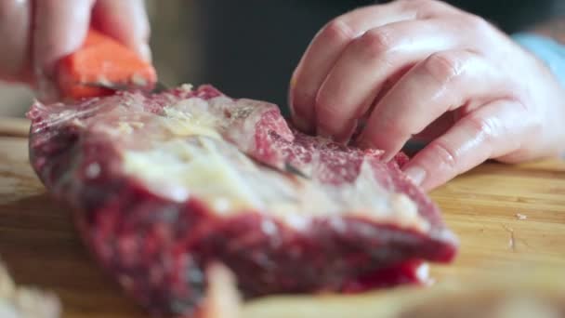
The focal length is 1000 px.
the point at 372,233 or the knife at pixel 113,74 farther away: The knife at pixel 113,74.
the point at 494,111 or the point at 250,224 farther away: The point at 494,111.
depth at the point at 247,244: 11 in.
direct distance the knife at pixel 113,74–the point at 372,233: 6 in.
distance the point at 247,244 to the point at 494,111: 6 in.
